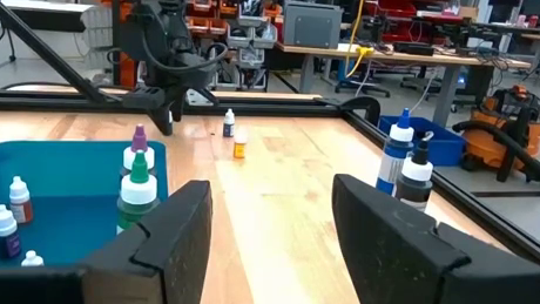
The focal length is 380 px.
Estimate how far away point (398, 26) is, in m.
3.414
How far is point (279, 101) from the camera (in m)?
0.855
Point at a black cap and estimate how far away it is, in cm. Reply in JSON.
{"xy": [420, 150], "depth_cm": 38.4}
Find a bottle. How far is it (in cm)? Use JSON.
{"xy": [6, 227], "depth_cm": 32.9}
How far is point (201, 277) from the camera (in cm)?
8.7
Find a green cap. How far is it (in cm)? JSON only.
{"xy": [139, 170], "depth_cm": 29.5}
